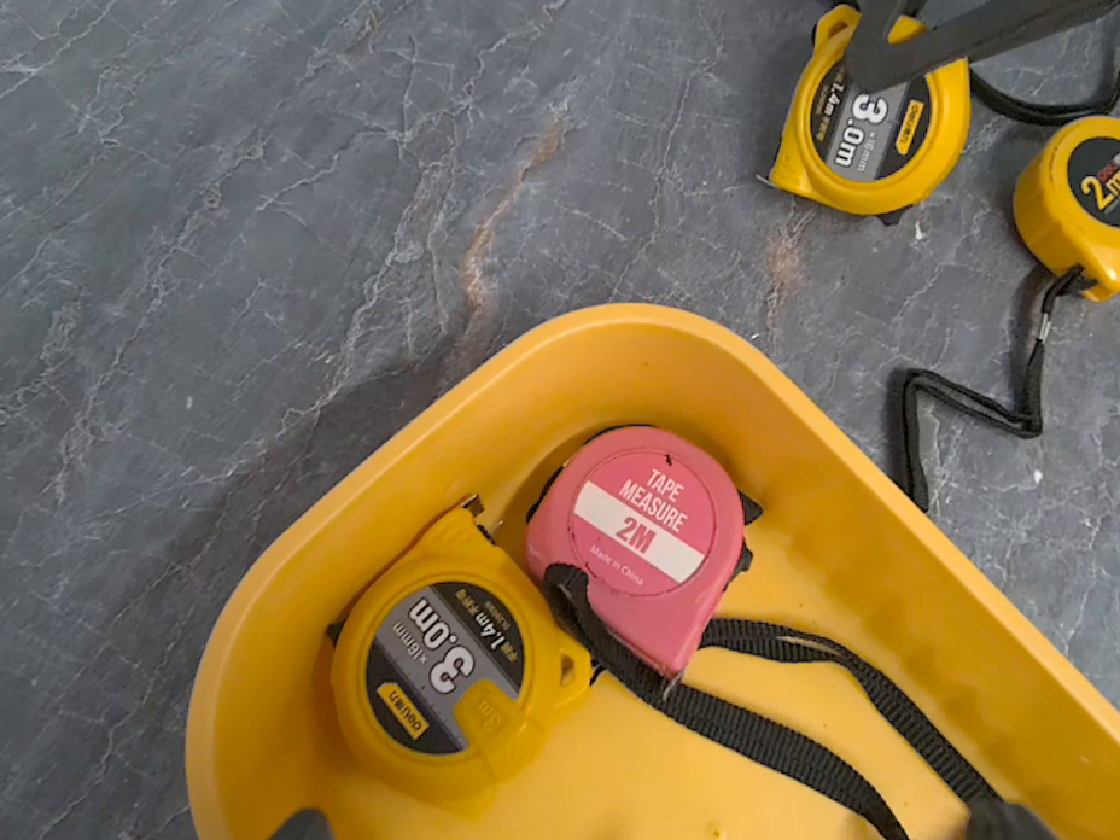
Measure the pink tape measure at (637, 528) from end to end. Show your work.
Actual span ≈ 5.7 cm
Edges: (563, 469), (722, 595)
Apparent span = sqrt((722 - 563)^2 + (595 - 469)^2) = 203 px
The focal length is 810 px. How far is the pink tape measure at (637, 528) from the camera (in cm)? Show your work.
Depth = focal length * actual span / apparent span = 810 * 5.7 / 203 = 22.7 cm
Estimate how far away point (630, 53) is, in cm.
32.6
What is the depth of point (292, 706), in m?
0.199
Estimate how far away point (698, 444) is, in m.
0.251
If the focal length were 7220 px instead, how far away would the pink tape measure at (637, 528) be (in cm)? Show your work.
Depth = focal length * actual span / apparent span = 7220 * 5.7 / 203 = 202.7 cm
